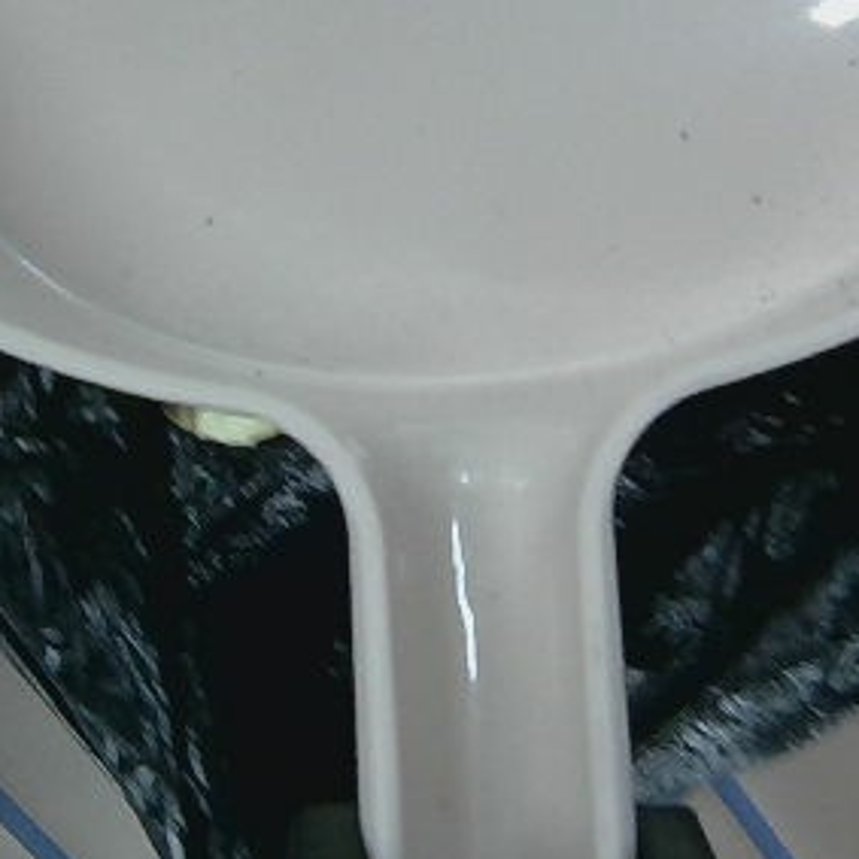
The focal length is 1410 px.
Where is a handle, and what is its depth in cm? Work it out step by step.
Pixel: (493, 757)
Edge pixels: (364, 777), (627, 765)
Apparent size = √((627 - 364)² + (777 - 765)²) = 263 px
True size ≈ 2.8 cm
Depth = focal length · true size / apparent size = 1410 · 2.8 / 263 = 15.0 cm
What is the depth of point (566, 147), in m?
0.234
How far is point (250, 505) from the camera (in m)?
0.440
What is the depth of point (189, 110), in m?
0.238
